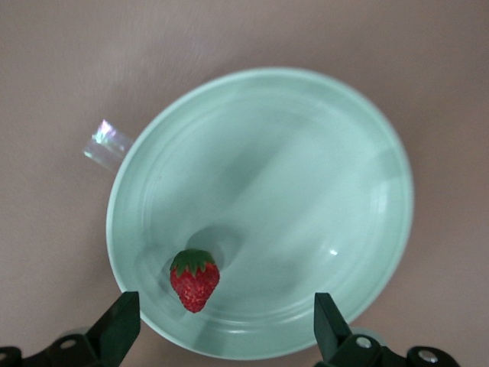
How wide does the small red strawberry measure? [cm] Use a full sentence. The physical width of the small red strawberry comes out to 2.9 centimetres.
How far does the camera sit from the pale green plate? [cm] Use a full sentence. The camera sees the pale green plate at a depth of 20.0 centimetres.
